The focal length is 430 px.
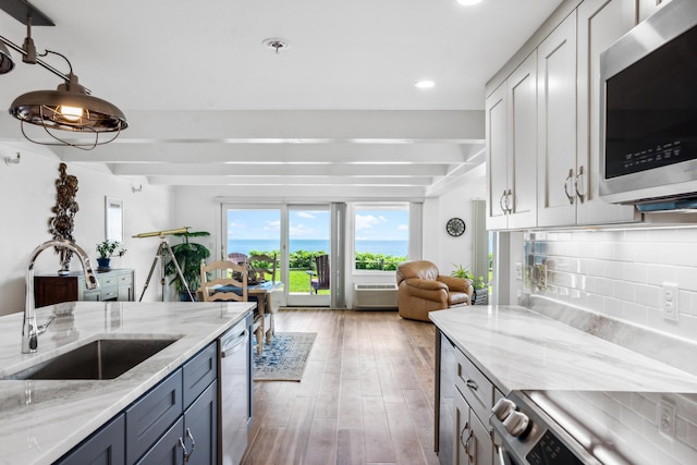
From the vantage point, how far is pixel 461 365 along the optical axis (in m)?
1.94

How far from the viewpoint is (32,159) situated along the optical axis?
4422 mm

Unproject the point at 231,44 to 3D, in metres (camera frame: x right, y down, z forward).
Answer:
(-0.60, -0.97, 2.22)

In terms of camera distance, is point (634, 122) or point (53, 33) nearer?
point (634, 122)

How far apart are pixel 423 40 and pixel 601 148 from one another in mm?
1215

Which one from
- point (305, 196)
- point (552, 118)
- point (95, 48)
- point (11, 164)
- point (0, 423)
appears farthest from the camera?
point (305, 196)

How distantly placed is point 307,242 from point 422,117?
4747 millimetres

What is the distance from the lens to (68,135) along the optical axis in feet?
12.7

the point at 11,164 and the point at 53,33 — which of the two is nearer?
the point at 53,33

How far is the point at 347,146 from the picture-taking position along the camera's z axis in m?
4.55

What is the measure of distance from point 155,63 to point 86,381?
73.9 inches

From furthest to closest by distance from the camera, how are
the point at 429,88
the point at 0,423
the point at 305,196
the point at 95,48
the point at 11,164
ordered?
the point at 305,196
the point at 11,164
the point at 429,88
the point at 95,48
the point at 0,423

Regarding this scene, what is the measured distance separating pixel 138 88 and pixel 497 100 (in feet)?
7.64

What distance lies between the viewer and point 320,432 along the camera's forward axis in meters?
2.93

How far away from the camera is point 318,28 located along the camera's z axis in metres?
2.06

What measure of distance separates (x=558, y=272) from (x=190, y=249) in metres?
6.26

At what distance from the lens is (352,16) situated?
6.40 ft

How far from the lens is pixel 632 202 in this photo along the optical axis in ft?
3.90

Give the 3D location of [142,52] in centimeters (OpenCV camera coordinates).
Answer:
(-112, -97, 235)

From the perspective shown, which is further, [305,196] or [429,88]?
[305,196]

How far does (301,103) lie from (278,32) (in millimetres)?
1152

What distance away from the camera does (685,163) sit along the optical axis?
920 millimetres

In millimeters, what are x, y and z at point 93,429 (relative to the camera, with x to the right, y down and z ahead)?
(-614, 474, 1039)
